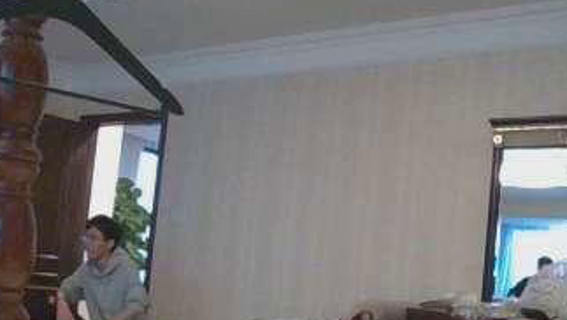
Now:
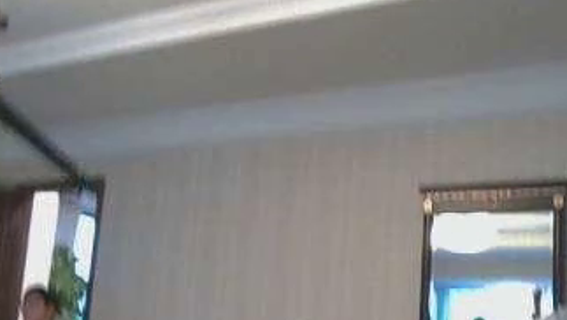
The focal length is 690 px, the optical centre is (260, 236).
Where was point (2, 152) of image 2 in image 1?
[67, 84]
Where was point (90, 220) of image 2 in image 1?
[152, 154]
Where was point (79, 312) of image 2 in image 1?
[143, 244]
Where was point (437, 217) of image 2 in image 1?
[508, 151]
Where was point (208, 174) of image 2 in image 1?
[271, 107]
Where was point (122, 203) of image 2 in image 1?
[185, 135]
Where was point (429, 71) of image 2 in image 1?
out of view
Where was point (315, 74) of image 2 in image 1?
[384, 1]
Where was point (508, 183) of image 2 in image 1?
out of view
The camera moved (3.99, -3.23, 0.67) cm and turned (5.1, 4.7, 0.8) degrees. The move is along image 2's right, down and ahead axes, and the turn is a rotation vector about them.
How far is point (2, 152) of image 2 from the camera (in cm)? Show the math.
In image 1: (67, 84)
Lens distortion: small
Corrected for the turn = (67, 84) rotated by (-5.1, -4.7, -0.8) degrees = (6, 147)
Shift in y = 147 − 152 = -5 px, too small to triangulate
Depth by eye ≈ 558.1 cm
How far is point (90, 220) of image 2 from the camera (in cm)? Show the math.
In image 1: (152, 154)
Lens distortion: small
Corrected for the turn = (152, 154) rotated by (-5.1, -4.7, -0.8) degrees = (93, 217)
Shift in x = 93 − 90 = 3 px, too small to triangulate
Depth by eye ≈ 501.4 cm
